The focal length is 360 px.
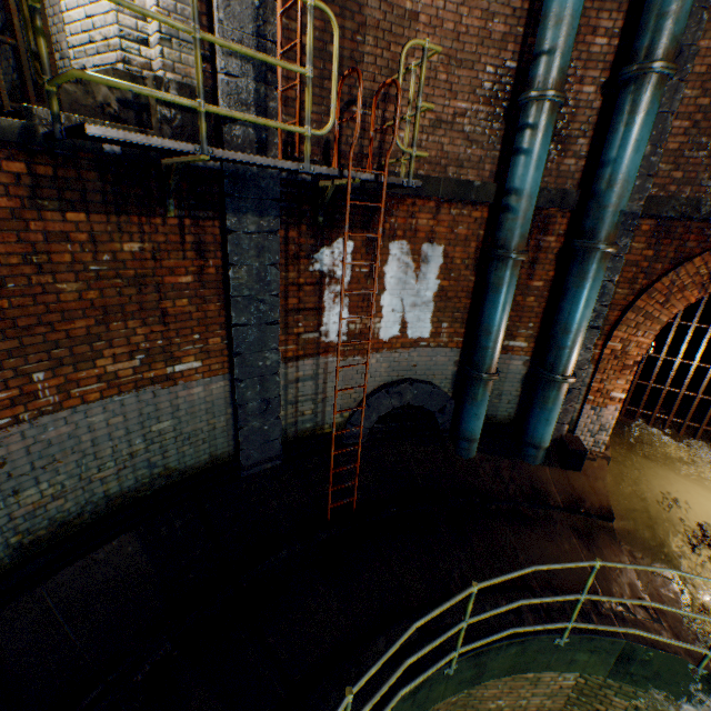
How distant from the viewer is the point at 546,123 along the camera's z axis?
4.71 m

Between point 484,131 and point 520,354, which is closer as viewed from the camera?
point 484,131

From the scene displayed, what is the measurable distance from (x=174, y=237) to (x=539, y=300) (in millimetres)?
5677

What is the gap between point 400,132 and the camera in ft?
16.2

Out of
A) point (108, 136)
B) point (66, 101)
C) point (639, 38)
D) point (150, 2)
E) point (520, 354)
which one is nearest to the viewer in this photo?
point (108, 136)

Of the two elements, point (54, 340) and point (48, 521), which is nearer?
point (54, 340)

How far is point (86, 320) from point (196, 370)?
4.40 ft

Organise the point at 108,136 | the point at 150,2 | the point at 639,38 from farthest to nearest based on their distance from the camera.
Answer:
1. the point at 639,38
2. the point at 150,2
3. the point at 108,136

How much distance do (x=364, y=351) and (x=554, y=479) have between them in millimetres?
4163

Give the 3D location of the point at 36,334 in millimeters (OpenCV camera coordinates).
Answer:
(-2990, -192, 3328)

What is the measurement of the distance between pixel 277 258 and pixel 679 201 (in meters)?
5.95

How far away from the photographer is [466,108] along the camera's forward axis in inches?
198

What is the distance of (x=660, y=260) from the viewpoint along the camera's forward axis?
5.66 metres

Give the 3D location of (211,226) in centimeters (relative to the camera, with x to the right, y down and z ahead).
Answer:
(-170, -153, 420)

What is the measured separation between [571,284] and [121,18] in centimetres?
628

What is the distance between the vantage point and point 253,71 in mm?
3768

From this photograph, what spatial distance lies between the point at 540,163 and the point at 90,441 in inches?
262

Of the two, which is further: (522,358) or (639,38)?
(522,358)

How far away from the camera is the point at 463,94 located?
497 cm

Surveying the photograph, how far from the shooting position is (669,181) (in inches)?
209

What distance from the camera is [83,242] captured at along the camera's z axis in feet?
11.2

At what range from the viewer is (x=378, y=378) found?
6.33m

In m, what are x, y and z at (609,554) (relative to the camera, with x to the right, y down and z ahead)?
(3.71, 2.92, 5.20)
